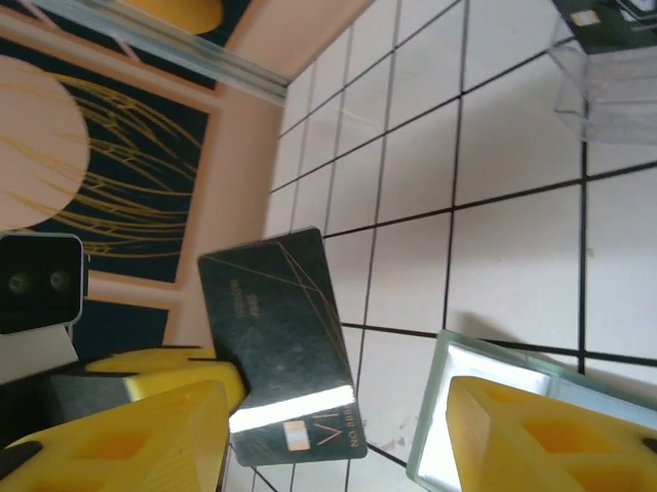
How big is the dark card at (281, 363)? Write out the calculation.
True span ≈ 8.4 cm
Opposite edges: (256, 243), (303, 461)
Apparent span = √((303 - 256)² + (461 - 243)²) = 223 px
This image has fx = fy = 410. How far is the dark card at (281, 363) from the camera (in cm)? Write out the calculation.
Depth = focal length · true span / apparent span = 410 · 8.4 / 223 = 15.4 cm
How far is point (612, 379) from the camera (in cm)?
20.2
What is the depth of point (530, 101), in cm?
27.8
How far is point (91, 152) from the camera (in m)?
0.620
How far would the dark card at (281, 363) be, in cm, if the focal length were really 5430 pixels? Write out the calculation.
Depth = focal length · true span / apparent span = 5430 · 8.4 / 223 = 204.5 cm
